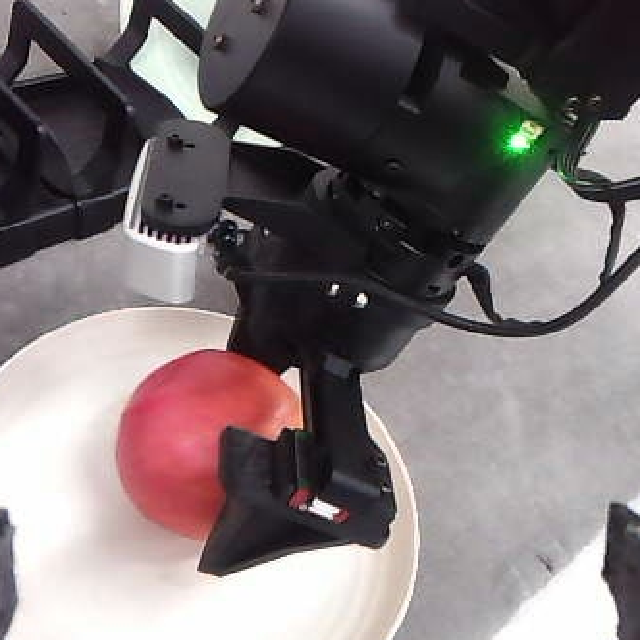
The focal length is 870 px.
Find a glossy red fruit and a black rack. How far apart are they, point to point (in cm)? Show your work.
Glossy red fruit: pixel (213, 390), depth ≈ 33.4 cm
Black rack: pixel (31, 159), depth ≈ 43.6 cm
Gap in the image plane ≈ 14.8 cm
Depth gap = 43.6 - 33.4 = 10.2 cm
Total distance = √(gap in the image plane² + depth gap²) = √(14.8² + 10.2²) = 18.0 cm
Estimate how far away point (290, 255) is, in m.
0.299
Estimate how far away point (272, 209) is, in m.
0.278
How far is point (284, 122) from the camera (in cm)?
25.2
